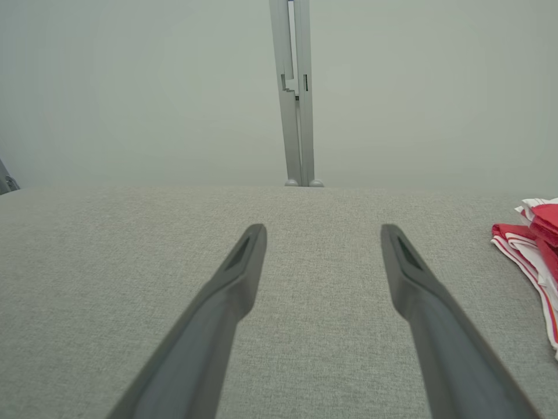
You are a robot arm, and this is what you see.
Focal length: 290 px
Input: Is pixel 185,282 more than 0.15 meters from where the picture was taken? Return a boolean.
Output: True
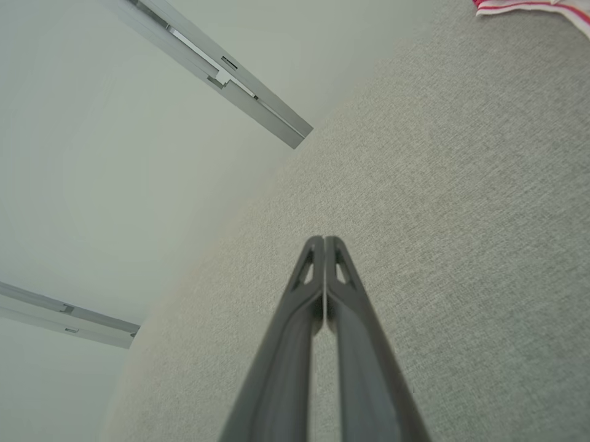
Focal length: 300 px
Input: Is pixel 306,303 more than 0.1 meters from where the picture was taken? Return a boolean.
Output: False
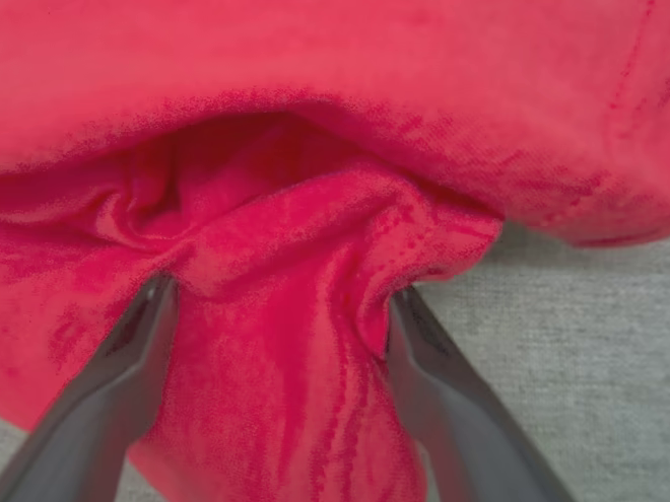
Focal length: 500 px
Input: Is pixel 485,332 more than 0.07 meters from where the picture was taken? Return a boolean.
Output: True
